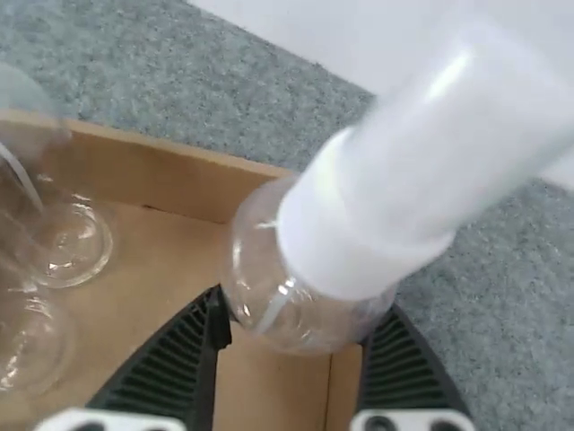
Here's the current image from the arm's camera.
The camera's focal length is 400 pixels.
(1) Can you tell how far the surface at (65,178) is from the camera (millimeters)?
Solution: Depth: 195 mm.
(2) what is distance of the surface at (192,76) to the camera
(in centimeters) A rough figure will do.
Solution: 27 cm or so.
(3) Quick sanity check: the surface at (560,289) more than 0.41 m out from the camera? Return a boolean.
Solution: false
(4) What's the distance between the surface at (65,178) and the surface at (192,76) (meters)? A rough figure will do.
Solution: Just about 0.11 m.
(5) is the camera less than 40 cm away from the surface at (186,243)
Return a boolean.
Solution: true
